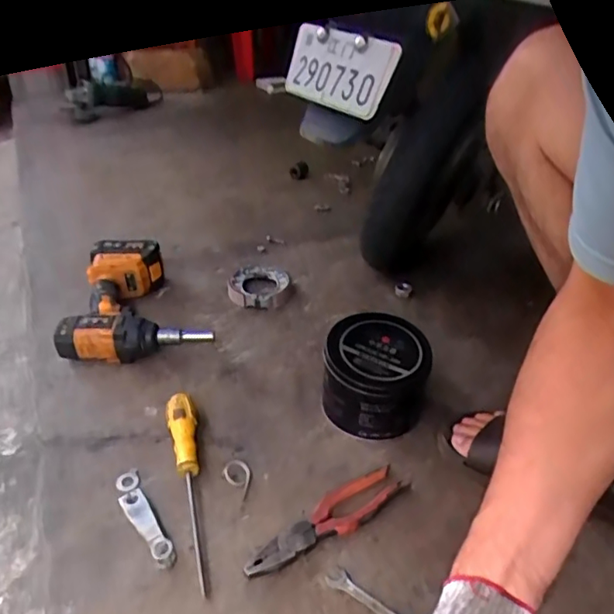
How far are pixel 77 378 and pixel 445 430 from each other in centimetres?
49.5

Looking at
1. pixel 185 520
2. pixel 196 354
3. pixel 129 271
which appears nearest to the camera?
pixel 185 520

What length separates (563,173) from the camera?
0.508 meters

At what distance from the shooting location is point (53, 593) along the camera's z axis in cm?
50.6

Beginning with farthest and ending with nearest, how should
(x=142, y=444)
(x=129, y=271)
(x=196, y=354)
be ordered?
(x=129, y=271) > (x=196, y=354) > (x=142, y=444)

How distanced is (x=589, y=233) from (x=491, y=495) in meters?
0.202

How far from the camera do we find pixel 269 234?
3.844ft

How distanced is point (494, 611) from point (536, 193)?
0.355 m

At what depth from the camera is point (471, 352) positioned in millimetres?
841

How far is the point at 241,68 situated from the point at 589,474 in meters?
2.691

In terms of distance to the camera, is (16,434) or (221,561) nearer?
(221,561)

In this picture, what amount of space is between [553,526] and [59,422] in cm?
56.6

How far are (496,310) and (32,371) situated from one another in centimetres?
71.5

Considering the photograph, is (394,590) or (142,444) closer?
(394,590)

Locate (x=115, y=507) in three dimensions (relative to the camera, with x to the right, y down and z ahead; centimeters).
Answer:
(-20.6, 21.5, 59.3)

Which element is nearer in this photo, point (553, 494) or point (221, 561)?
point (553, 494)

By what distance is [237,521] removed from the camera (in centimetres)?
57.7

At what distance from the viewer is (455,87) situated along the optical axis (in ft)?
2.434

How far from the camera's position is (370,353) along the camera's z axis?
67.5 centimetres

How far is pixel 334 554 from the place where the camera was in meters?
0.547

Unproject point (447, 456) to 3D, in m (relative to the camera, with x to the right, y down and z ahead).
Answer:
(0.165, 0.175, 0.646)

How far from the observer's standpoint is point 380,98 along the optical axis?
758 millimetres

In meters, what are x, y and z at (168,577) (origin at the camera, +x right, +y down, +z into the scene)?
(-0.131, 0.256, 0.524)
